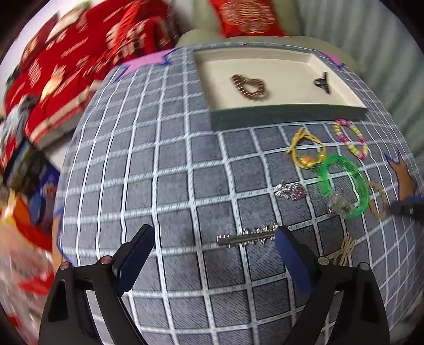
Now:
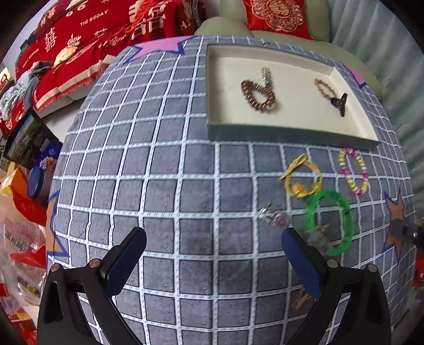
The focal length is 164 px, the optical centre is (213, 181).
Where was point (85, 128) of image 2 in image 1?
[85, 142]
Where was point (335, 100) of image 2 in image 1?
[318, 81]
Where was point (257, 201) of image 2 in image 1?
[270, 177]
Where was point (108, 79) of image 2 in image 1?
[102, 96]
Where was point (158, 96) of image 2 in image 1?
[154, 103]
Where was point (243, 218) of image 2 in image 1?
[260, 195]
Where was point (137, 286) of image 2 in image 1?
[159, 290]
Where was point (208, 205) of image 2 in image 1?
[223, 188]
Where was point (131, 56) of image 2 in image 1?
[120, 73]
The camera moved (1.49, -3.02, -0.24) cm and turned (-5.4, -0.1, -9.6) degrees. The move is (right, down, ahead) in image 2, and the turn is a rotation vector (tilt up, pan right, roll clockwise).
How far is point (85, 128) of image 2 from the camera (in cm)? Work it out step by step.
Match in image 1: (85, 142)
Lens distortion: too large to triangulate
Depth by eye ≈ 20.0 cm
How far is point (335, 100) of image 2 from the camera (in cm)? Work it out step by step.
Match in image 1: (318, 81)
Lens distortion: too large to triangulate
Depth by eye ≈ 20.2 cm
